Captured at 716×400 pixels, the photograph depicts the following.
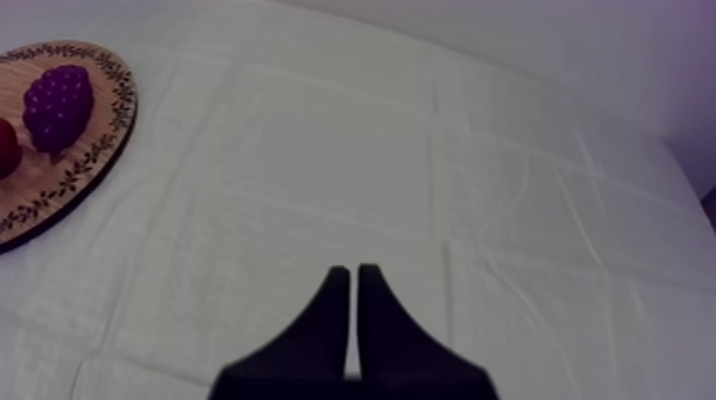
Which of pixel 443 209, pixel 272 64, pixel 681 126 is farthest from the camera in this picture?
pixel 681 126

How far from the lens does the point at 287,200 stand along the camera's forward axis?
0.339m

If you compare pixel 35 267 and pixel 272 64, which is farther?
pixel 272 64

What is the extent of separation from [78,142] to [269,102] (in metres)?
0.201

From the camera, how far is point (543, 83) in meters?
0.624

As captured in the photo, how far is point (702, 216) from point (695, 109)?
9.65 inches

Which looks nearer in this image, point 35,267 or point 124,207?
point 35,267

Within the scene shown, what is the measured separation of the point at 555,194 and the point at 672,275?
198mm

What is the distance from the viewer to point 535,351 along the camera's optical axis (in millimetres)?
301

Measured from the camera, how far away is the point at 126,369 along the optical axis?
0.697 feet

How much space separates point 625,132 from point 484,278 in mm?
493

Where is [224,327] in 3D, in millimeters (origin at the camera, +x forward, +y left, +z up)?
(253, 96, -83)

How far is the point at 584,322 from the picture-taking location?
1.090 ft

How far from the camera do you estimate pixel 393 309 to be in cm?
8.5

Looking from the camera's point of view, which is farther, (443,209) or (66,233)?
(443,209)

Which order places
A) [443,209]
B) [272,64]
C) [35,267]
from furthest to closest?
[272,64], [443,209], [35,267]

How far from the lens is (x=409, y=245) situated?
34.3 centimetres

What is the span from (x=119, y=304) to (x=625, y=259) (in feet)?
1.618

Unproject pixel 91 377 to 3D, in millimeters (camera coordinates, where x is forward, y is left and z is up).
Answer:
(201, 176, -111)

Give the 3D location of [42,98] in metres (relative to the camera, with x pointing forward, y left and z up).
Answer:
(0.281, 0.298, 0.094)

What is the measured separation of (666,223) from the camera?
0.482 metres

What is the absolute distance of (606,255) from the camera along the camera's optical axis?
1.313 feet

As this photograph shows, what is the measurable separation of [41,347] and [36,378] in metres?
0.023
